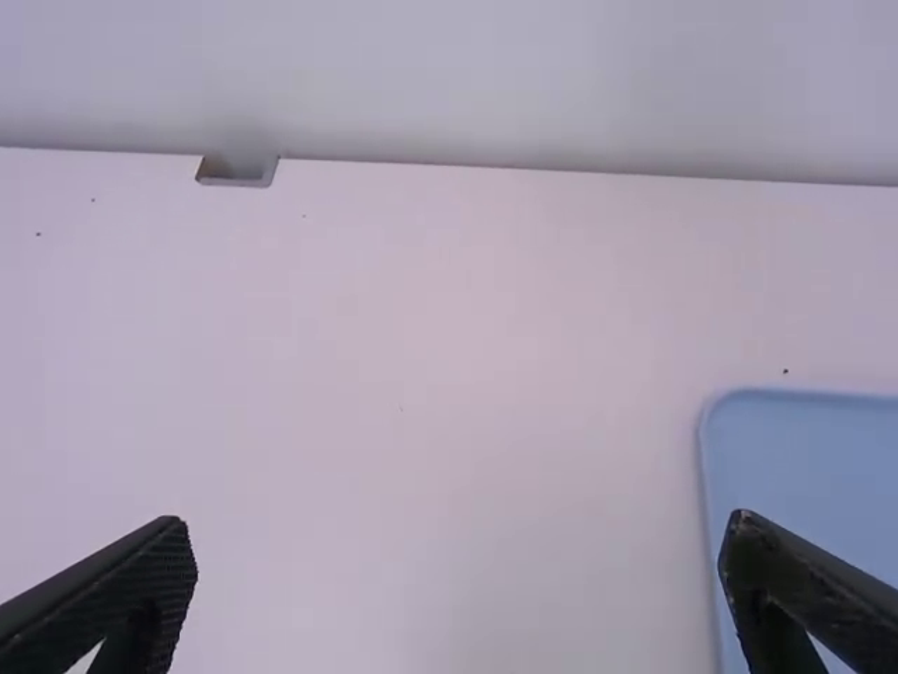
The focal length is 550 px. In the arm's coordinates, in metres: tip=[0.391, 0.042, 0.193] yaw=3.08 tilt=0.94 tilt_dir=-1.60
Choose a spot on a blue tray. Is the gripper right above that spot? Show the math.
Blue tray: at (808, 459)
Where the gripper would land: (474, 605)
Error right in the picture ≈ 0.202 m
Error up in the picture ≈ 0.078 m
Picture right, in the arm's axes = (cos(yaw), sin(yaw)) = (cos(3.08), sin(3.08)) = (-0.998, 0.062)
Picture up, in the arm's axes = (-sin(yaw), cos(yaw)) = (-0.062, -0.998)
Move = error right × picture right + error up × picture up = 0.202 × (-0.998, 0.062) + 0.078 × (-0.062, -0.998) = (-0.206, -0.065) m
New position = tip + move = (0.391, 0.042) + (-0.206, -0.065) = (0.185, -0.023) m
Distance to move = √((-0.206)² + (-0.065)²) = 0.216 m
Lined up (within 0.02 m)? 0.216 ≥ 0.02, so no
